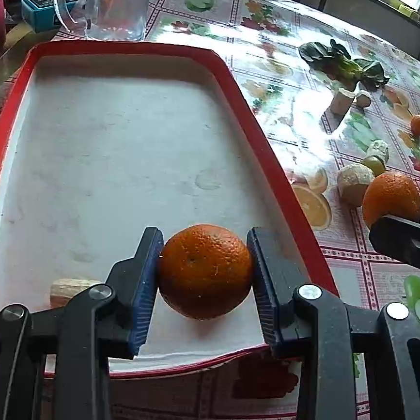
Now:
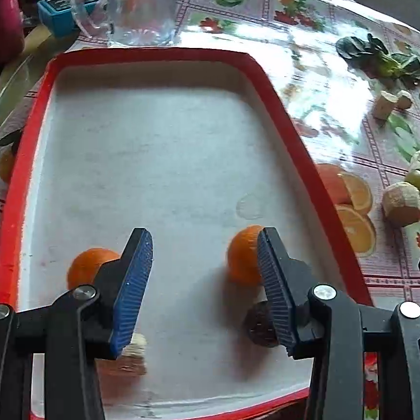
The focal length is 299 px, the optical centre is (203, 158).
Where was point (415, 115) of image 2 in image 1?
[374, 113]
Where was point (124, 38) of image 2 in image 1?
[99, 34]
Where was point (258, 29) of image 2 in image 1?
[225, 32]
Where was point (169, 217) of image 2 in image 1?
[131, 185]
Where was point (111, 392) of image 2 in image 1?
hidden
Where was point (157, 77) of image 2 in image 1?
[127, 68]
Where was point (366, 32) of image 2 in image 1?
[330, 38]
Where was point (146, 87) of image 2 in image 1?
[117, 77]
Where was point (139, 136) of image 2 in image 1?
[108, 117]
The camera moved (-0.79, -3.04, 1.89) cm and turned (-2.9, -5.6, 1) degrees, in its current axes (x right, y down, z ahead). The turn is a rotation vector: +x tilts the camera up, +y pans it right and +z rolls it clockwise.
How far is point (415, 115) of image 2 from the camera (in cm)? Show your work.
In image 1: (374, 113)
Lens distortion: too large to triangulate
Depth ≈ 35.0 cm
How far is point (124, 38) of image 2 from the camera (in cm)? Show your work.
In image 1: (99, 34)
Lens distortion: too large to triangulate
Depth ≈ 30.4 cm
